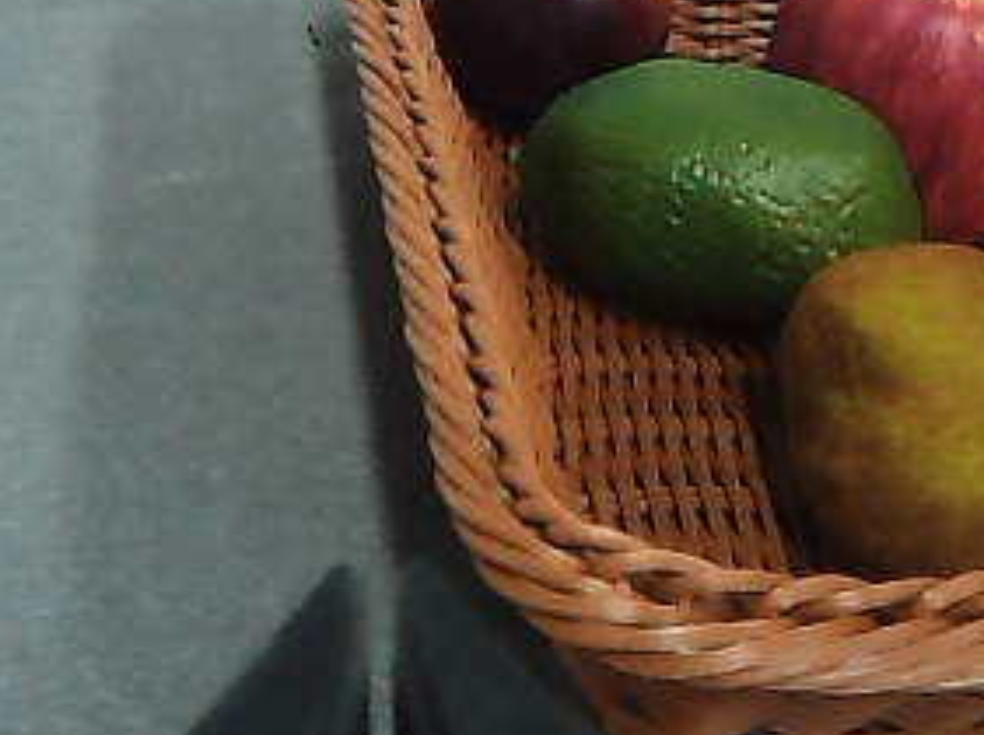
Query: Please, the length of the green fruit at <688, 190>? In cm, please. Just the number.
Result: 8.5
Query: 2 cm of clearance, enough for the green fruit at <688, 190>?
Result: nope
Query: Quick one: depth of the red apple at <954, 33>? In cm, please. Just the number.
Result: 34.8
